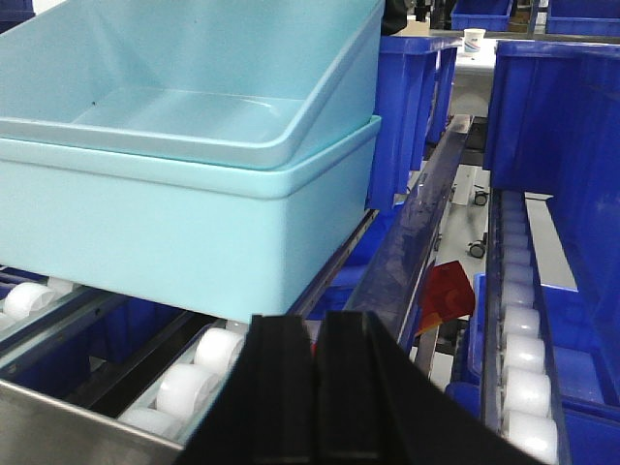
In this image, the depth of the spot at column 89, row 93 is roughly 47.7 cm.
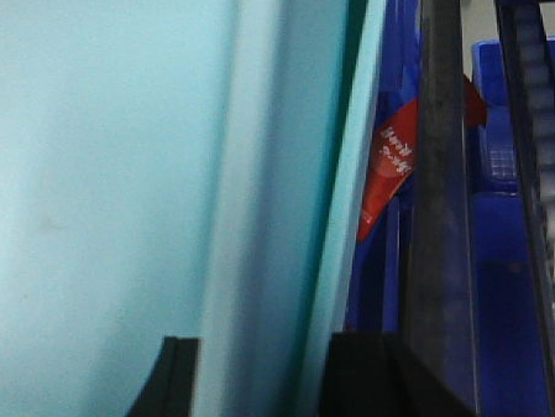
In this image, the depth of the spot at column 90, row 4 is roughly 18.8 cm.
